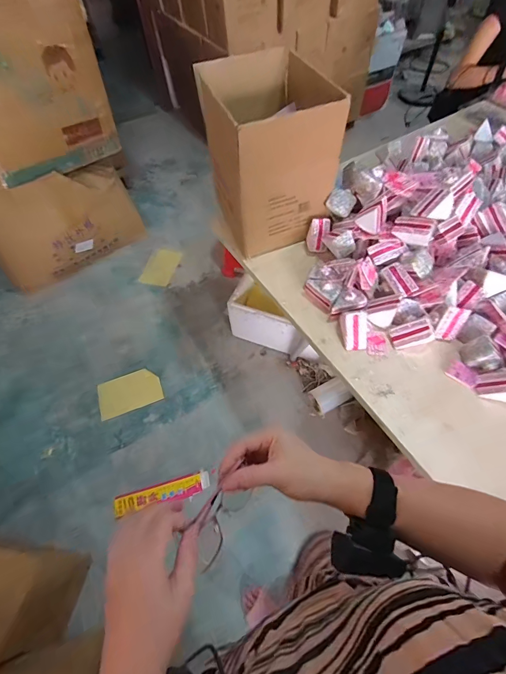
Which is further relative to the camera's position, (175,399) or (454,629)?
(175,399)

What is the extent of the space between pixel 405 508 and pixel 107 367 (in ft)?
4.856

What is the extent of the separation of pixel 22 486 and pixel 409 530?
4.904 feet

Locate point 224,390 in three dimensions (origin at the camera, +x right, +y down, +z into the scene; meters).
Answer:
(-0.123, 0.230, 1.440)

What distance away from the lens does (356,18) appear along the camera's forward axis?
1874 mm

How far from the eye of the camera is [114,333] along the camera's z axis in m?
1.605

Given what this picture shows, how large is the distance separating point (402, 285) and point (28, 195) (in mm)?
1626

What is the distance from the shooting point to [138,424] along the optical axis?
145.0 cm

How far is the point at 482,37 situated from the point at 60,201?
1877 millimetres

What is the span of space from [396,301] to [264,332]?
84.3 cm

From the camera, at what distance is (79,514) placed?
122.6 cm

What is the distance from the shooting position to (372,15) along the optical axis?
6.129ft

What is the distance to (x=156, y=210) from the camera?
2178 mm

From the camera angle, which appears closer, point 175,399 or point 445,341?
point 445,341

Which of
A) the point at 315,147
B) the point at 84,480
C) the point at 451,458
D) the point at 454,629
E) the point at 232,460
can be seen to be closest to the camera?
the point at 454,629

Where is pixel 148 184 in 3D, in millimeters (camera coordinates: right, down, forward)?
(-725, -1057, 2304)

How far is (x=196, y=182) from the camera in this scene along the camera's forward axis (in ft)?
7.215

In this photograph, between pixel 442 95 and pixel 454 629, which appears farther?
pixel 442 95

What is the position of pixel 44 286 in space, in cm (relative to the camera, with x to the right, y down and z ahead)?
(-112.6, -27.3, 180.0)

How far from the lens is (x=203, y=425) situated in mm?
1439

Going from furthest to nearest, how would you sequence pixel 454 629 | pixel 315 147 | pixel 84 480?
pixel 84 480 > pixel 315 147 > pixel 454 629

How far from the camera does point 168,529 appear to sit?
31.1cm

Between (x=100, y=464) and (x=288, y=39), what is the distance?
2.335m
